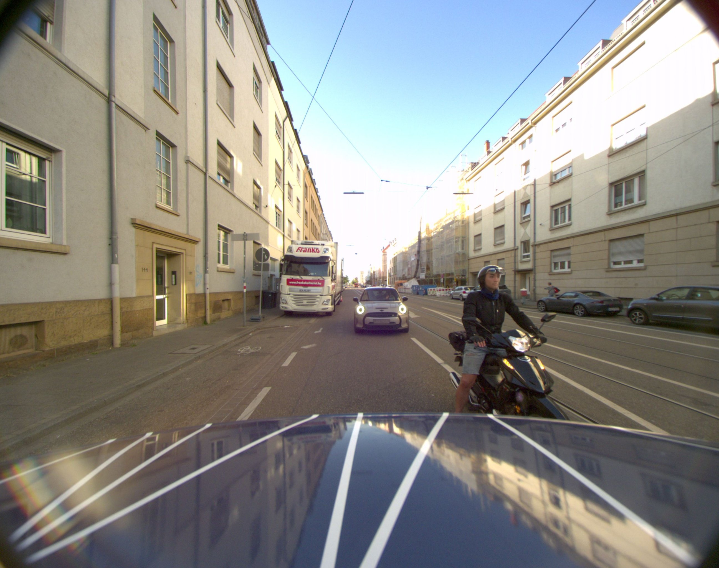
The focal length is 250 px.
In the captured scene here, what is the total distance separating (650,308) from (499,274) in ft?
53.9

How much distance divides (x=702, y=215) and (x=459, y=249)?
68.0 ft

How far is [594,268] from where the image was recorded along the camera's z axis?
50.0 ft

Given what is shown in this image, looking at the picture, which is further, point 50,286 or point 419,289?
point 419,289

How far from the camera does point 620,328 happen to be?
958 centimetres

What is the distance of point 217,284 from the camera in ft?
32.9

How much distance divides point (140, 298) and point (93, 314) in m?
1.22

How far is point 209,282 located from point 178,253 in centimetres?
194

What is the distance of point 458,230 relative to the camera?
32.4 meters

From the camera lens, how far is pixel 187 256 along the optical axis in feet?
26.8

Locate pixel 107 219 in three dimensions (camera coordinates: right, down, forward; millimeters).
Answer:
(-5382, -1421, 5361)

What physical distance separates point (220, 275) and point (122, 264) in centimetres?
440

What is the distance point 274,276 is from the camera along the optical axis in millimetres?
18825

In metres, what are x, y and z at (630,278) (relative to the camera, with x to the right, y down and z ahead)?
(14.15, -0.41, 13.25)

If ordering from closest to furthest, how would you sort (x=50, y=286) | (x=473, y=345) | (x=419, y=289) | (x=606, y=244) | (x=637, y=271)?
1. (x=473, y=345)
2. (x=50, y=286)
3. (x=637, y=271)
4. (x=606, y=244)
5. (x=419, y=289)

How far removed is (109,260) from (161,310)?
10.9 ft

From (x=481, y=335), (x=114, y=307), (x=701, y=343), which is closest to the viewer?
(x=481, y=335)

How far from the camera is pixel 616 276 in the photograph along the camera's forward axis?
45.8 ft

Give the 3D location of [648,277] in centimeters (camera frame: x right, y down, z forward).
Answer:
(1420, -46, 1247)

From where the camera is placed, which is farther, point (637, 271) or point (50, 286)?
point (637, 271)

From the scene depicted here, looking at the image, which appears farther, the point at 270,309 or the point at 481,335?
the point at 270,309

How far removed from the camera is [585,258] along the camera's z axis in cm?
1581

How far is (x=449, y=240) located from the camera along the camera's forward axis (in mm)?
32702
